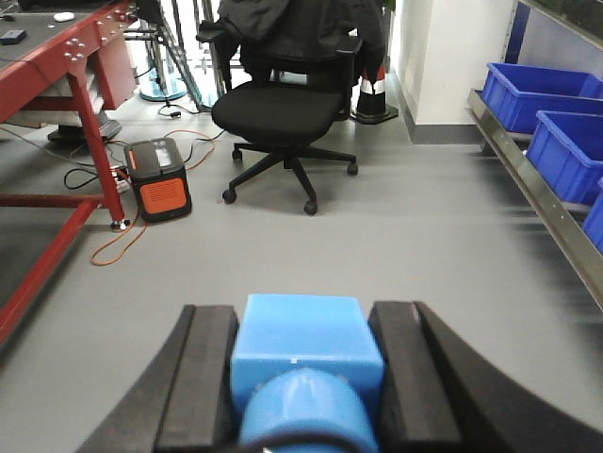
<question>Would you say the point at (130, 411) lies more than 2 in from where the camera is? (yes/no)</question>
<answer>Yes.</answer>
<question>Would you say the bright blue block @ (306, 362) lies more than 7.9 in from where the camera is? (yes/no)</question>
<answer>No.</answer>
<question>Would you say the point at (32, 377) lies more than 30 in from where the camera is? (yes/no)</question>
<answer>Yes.</answer>
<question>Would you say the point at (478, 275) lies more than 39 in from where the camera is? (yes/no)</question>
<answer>Yes.</answer>
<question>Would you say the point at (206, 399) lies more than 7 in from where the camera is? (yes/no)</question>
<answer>No.</answer>
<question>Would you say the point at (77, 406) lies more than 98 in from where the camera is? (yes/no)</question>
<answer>No.</answer>
